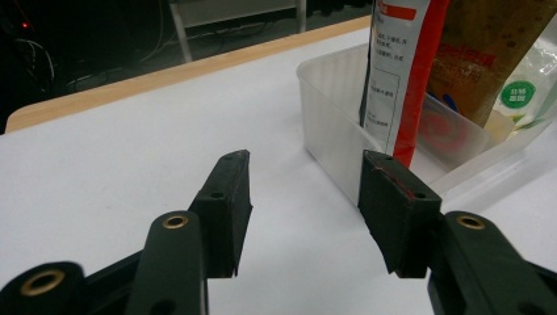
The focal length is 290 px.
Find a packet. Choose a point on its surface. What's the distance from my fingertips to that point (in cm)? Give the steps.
Where the fingertips would meet: at (303, 176), depth ≈ 11.4 cm
Packet: at (406, 24), depth ≈ 13.9 cm
Forward = object depth - fingertip depth = 13.9 - 11.4 = 2.5 cm
Right of the fingertips ≈ 5.3 cm
Down from the fingertips ≈ -7.3 cm
Straight-line distance = √(forward² + right² + down²) = √(2.5² + 5.3² + (-7.3)²) = 9.4 cm
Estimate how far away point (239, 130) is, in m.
0.337
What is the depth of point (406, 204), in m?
0.073
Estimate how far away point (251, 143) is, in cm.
32.1
